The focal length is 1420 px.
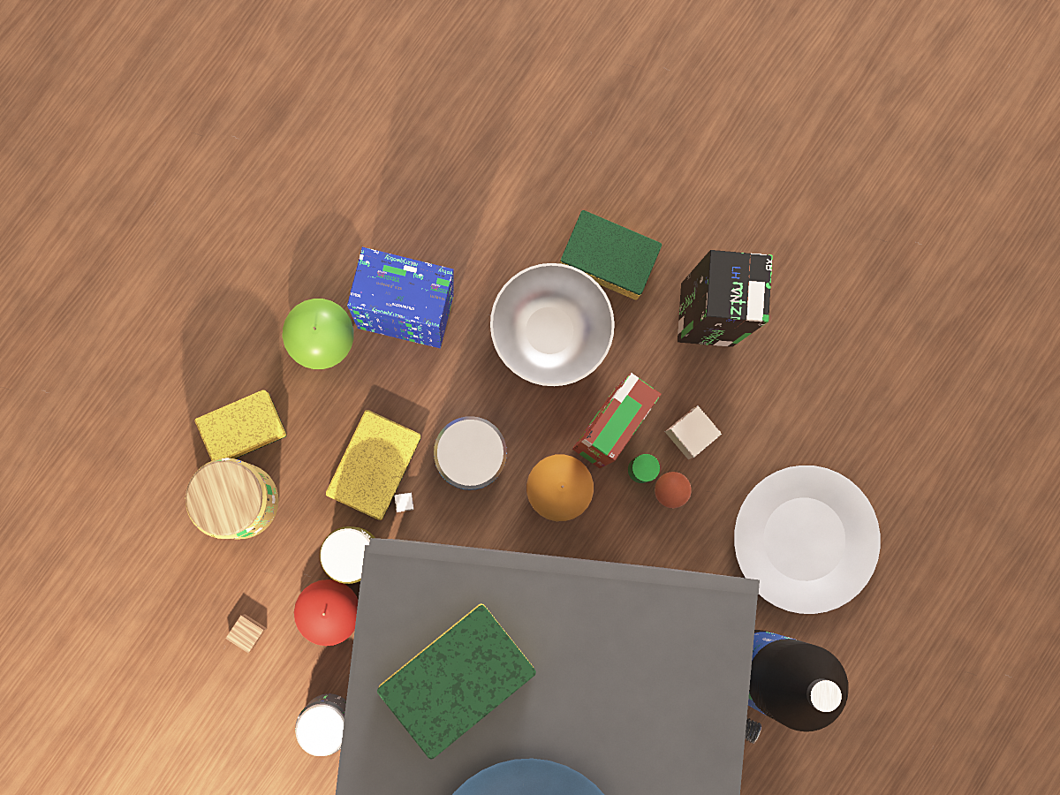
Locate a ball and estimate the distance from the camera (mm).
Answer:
[672,489], 1643 mm

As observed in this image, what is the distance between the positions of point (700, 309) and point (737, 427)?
0.689 ft

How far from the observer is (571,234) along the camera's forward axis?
1.670 metres

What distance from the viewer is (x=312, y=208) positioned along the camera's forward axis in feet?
5.569

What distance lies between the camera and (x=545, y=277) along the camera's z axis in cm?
167.7

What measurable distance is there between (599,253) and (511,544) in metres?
0.358

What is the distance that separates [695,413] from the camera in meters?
1.653

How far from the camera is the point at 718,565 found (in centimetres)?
168.0

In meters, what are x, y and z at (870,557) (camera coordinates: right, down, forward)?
(0.403, 0.190, 1.675)

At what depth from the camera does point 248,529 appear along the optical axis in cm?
154.4

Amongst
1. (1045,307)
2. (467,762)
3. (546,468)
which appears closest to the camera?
(467,762)

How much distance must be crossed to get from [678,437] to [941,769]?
50.1 centimetres

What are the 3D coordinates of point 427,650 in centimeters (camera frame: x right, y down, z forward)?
(-8.0, 19.8, 110.6)

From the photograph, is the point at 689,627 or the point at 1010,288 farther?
the point at 1010,288

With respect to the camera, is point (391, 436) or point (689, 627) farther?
point (391, 436)

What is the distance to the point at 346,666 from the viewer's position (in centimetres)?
164.5

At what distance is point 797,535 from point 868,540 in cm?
8.4

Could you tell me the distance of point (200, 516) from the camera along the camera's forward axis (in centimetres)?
152.4
